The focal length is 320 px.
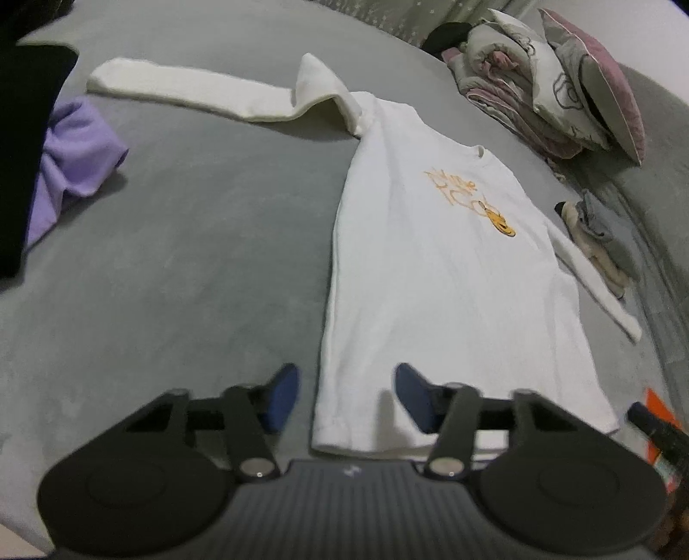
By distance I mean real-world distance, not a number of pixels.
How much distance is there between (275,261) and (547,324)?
0.906ft

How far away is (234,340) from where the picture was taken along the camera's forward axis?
0.488 feet

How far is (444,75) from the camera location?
0.91 m

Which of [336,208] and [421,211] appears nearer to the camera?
[336,208]

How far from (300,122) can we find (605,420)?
0.45m

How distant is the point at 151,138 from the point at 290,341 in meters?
0.19

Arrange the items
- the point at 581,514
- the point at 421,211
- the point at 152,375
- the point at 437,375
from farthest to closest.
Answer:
the point at 421,211, the point at 437,375, the point at 152,375, the point at 581,514

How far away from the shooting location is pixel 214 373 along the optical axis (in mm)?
136

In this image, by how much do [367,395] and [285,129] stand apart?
24.2 centimetres

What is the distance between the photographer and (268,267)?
0.592 ft

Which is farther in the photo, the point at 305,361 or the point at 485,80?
the point at 485,80

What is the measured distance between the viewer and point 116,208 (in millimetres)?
150

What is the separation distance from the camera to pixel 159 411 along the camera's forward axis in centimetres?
8.0

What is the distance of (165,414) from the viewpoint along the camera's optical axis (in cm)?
8.2

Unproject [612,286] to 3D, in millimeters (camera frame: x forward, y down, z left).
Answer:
(520, -22, -557)

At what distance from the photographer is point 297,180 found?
23.2 cm

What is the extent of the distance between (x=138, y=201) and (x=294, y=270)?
11.0 centimetres

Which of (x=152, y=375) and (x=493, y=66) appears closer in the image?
(x=152, y=375)

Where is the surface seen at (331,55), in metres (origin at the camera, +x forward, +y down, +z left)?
(0.479, -0.453, 0.038)

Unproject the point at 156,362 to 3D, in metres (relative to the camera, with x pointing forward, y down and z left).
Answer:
(0.125, 0.030, 0.089)

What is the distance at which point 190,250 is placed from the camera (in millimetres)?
162

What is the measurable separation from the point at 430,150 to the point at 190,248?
330mm

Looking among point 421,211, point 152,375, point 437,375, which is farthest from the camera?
point 421,211
